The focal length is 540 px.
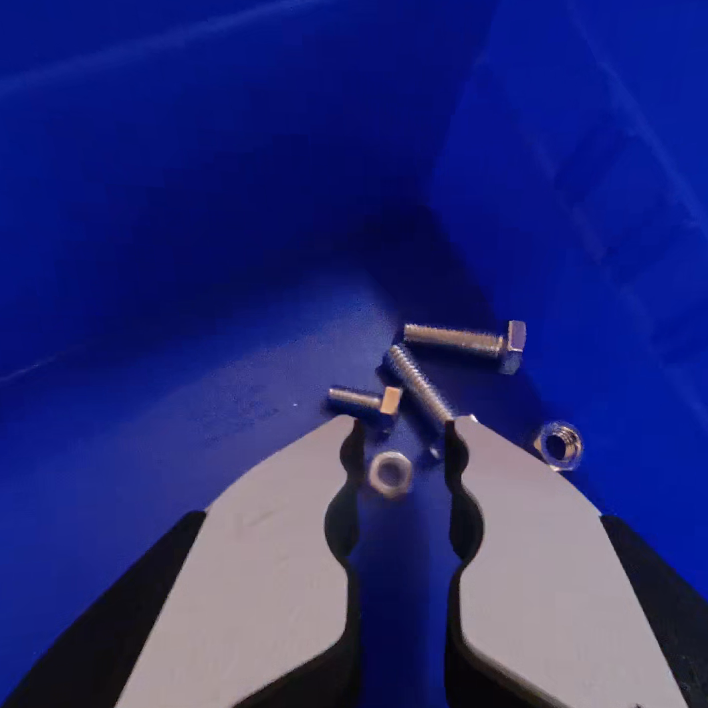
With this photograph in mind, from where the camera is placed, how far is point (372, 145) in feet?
0.552

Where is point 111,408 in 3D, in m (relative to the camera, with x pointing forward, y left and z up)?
(0.165, 0.070, -0.019)

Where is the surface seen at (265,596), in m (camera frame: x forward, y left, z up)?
(0.074, 0.013, -0.036)

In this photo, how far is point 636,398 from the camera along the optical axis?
0.142 meters

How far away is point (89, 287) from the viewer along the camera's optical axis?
155mm

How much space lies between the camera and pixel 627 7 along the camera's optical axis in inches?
4.60

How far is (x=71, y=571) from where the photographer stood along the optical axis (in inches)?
5.77

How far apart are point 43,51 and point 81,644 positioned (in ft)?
0.311

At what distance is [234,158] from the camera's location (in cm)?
14.6

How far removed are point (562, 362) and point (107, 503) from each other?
14.0 centimetres

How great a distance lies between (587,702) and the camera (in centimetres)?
5.5

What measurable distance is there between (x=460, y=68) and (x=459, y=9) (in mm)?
16

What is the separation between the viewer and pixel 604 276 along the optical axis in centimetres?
14.0

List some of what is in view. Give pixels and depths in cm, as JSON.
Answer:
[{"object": "blue bin", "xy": [112, 97], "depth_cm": 11.8}, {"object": "small silver nut", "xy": [389, 475], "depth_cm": 16.4}]
